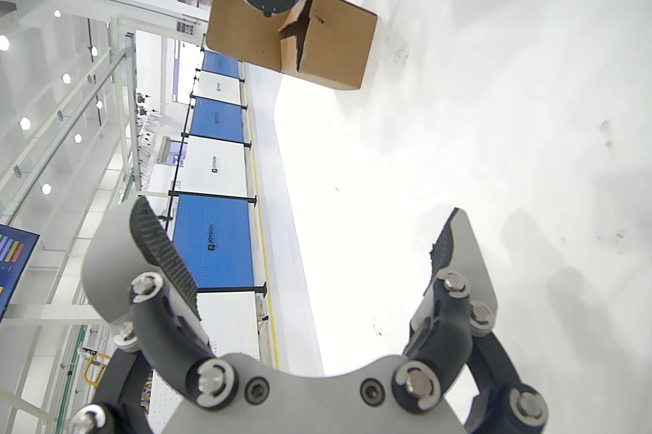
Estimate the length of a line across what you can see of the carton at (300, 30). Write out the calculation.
Actual size ≈ 19.6 cm
Opposite edges: (212, 5), (369, 51)
Apparent size = √((369 − 212)² + (51 − 5)²) = 164 px
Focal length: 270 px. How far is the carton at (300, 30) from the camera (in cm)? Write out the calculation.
Distance from the camera = focal length × actual size ÷ apparent size = 270 × 19.6 ÷ 164 = 32.3 cm
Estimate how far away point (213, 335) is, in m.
2.58
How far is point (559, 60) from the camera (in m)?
0.14
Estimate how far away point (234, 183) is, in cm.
411.5
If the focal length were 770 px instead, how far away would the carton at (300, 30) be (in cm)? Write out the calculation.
Distance from the camera = focal length × actual size ÷ apparent size = 770 × 19.6 ÷ 164 = 92.0 cm
